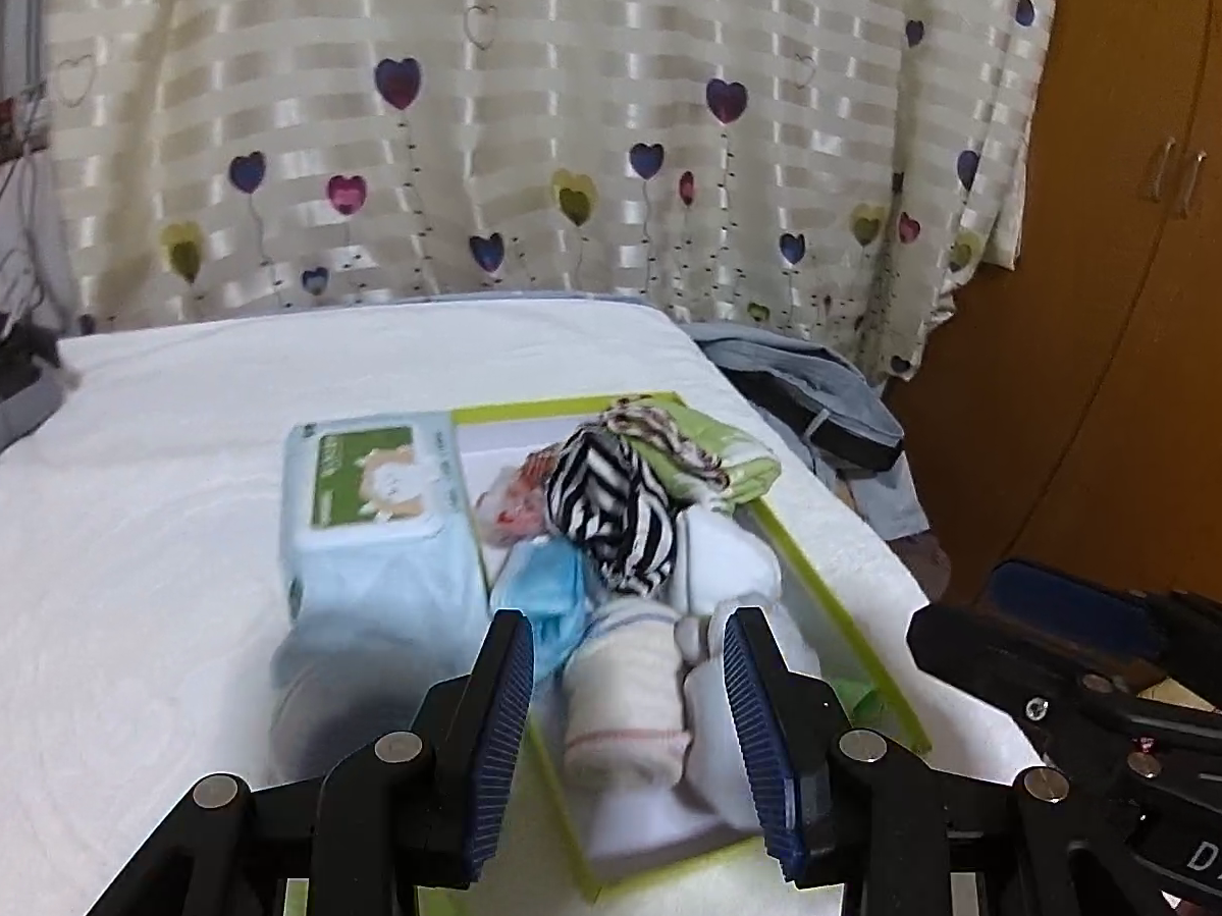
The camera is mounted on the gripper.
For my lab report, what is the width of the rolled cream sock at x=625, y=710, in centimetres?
4.4 centimetres
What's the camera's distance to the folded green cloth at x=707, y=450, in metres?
0.329 metres
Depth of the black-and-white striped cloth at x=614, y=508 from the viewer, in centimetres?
27.5 centimetres
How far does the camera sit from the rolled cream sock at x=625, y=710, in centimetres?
21.3 centimetres
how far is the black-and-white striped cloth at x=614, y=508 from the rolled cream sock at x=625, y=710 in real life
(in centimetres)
9.3 centimetres
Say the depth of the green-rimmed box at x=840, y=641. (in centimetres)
28.0 centimetres
